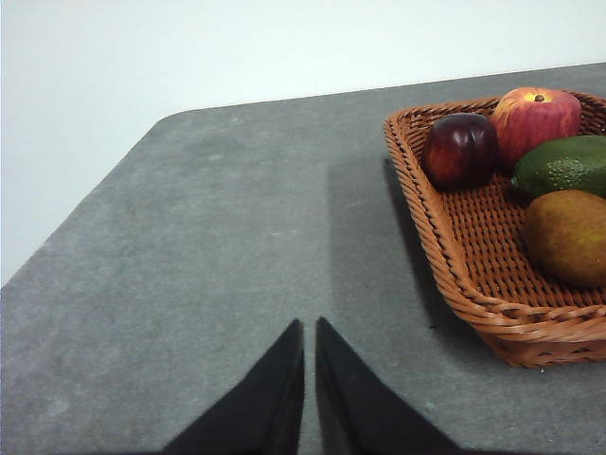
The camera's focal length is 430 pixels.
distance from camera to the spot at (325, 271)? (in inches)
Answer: 12.9
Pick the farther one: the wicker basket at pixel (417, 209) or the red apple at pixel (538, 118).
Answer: red apple
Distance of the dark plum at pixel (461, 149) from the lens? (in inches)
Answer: 13.7
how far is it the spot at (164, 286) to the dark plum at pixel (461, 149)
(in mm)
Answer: 259
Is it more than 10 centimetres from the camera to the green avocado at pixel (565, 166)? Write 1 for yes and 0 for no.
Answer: 1
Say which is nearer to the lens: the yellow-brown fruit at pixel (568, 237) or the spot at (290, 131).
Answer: yellow-brown fruit at pixel (568, 237)
